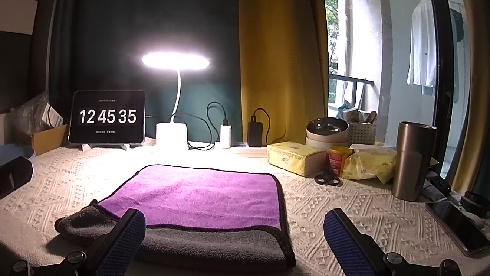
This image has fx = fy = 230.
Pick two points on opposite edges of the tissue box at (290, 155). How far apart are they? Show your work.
Real span: about 15.1 cm
Endpoints: (267, 147), (324, 167)
Apparent span = sqrt((324 - 267)^2 + (167 - 147)^2) = 60 px
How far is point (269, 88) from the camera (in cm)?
65.8
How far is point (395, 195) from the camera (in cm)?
37.2
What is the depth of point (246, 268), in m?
0.210
